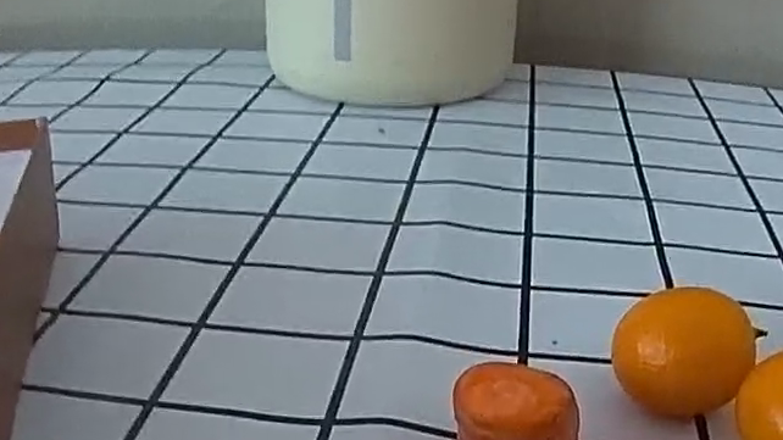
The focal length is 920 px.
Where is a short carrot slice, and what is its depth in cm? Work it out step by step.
Location: (517, 415)
Edge pixels: (457, 432), (578, 432)
Size in pixels = 578 - 457 = 121 px
Actual size ≈ 2.6 cm
Distance from the camera = focal length · actual size / size in pixels = 920 · 2.6 / 121 = 19.8 cm
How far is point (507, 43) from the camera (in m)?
0.461
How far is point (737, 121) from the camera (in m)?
0.446
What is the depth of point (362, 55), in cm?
42.1
